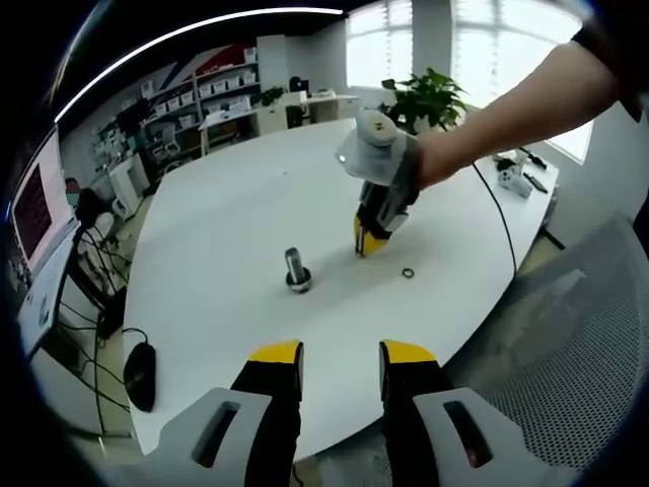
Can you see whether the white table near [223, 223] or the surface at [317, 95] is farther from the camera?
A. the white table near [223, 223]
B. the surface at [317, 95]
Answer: B
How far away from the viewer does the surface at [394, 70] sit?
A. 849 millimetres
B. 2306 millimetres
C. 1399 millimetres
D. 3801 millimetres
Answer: B
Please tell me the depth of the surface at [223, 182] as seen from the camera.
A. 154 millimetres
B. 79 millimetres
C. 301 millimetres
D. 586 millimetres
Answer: D
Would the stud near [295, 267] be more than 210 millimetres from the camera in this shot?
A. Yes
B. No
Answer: A
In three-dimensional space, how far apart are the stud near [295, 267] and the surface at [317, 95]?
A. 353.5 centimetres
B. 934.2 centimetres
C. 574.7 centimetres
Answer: A
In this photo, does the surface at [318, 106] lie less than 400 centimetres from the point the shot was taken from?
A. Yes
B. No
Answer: A
